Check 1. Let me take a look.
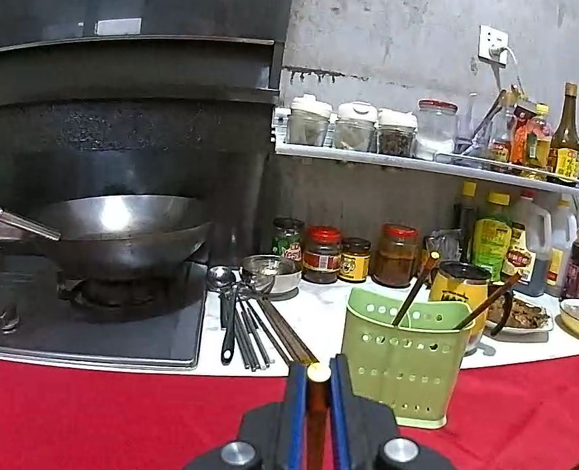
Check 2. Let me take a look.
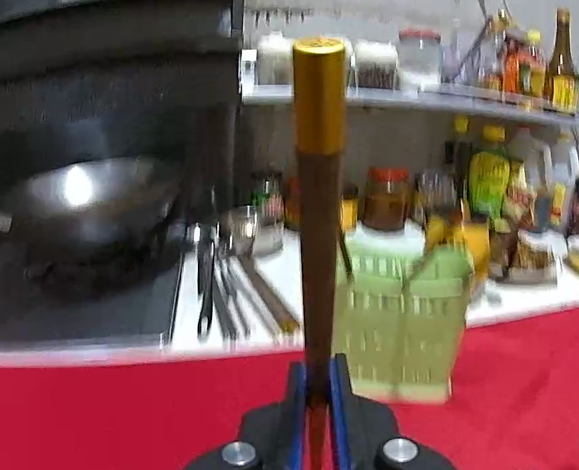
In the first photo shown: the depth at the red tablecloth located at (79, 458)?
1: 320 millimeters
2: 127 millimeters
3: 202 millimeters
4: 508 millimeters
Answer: 1
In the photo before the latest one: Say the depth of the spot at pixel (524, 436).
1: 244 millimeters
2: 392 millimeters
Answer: 2
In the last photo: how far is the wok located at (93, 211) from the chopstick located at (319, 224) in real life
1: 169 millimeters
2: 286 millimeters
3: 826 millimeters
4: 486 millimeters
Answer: 4
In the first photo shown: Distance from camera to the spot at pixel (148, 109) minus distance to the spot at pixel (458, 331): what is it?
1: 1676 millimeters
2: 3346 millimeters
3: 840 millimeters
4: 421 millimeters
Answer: 4
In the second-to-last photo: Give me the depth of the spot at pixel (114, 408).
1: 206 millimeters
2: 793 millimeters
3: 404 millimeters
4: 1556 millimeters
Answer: 3
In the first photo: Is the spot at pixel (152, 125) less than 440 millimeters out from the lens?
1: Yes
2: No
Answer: 2
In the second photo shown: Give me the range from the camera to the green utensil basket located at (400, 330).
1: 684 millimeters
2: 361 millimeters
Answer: 2
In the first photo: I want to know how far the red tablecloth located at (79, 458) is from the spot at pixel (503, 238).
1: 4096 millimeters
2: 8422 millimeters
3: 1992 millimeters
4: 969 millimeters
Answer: 4
